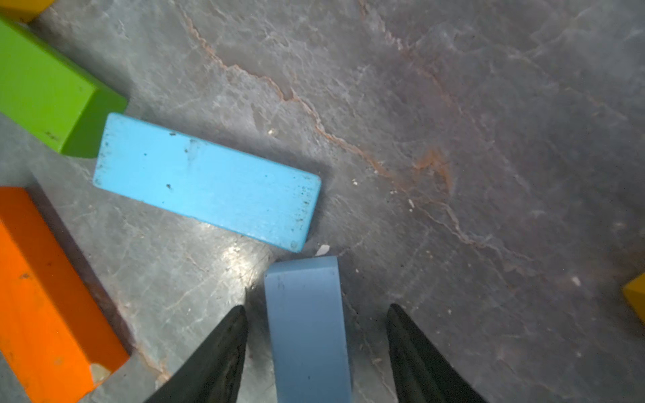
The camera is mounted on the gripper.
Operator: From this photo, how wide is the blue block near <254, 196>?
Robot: around 2.8 cm
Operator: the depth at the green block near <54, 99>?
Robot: around 8.8 cm
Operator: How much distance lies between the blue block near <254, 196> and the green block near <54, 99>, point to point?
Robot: around 8.6 cm
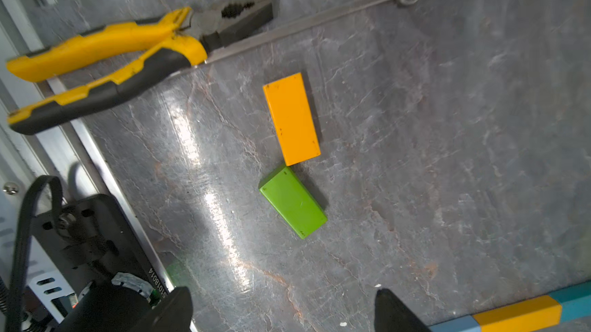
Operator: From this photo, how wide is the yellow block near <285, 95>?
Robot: around 2.9 cm
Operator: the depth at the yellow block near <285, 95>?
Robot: around 16.7 cm
